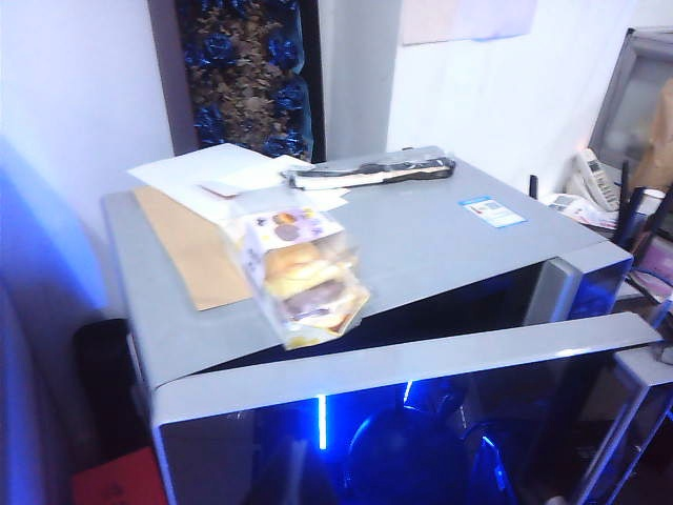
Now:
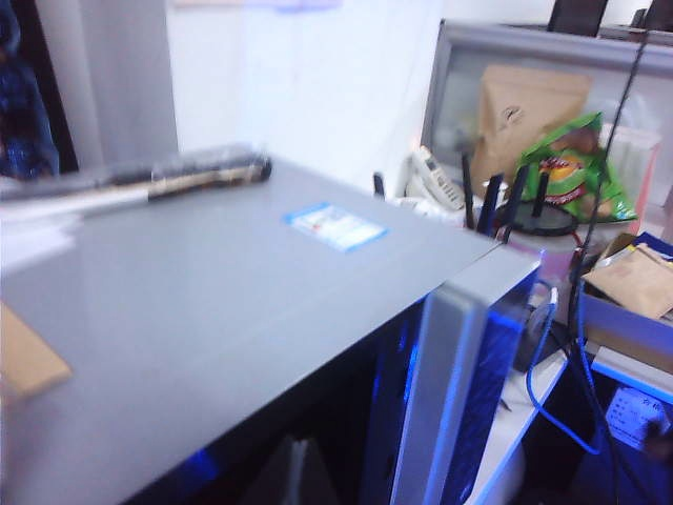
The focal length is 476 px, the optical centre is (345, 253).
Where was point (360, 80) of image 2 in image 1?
[535, 90]
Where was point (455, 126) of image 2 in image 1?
[629, 131]
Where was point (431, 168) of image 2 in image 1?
[593, 170]
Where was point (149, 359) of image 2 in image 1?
[391, 264]
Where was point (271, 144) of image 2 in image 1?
[452, 142]
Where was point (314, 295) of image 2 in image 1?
[474, 249]
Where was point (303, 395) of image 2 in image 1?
[462, 295]
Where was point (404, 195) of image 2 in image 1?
[562, 191]
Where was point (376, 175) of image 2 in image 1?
[533, 175]
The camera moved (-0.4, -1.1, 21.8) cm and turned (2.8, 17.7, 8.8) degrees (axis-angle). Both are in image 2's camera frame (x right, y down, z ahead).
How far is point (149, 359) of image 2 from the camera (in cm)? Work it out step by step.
Match in image 1: (391, 264)
Lens distortion: small
With the camera's turn undone = (391, 264) rotated by (-2.8, -17.7, -8.8) degrees = (246, 292)
Parallax in x = 246 - 149 = 97 px
Pixels from centre = 246 - 345 = -99 px
Depth = (focal length * move right - pixels from centre * move ahead) / parallax = (476 * (-0.4) - (-99) * 21.8) / 97 = (-190.4 - (-2158.2)) / 97 = 1967.8 / 97 = 20.3 cm
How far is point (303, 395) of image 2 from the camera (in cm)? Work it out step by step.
Match in image 1: (462, 295)
Lens distortion: small
With the camera's turn undone = (462, 295) rotated by (-2.8, -17.7, -8.8) degrees = (320, 310)
Parallax in y = 310 - 395 = -85 px
Pixels from centre = 310 - 253 = 57 px
Depth = (focal length * move down - pixels from centre * move ahead) / parallax = (476 * (-1.1) - 57 * 21.8) / (-85) = (-523.6 - 1242.6) / (-85) = -1766.2 / (-85) = 20.8 cm
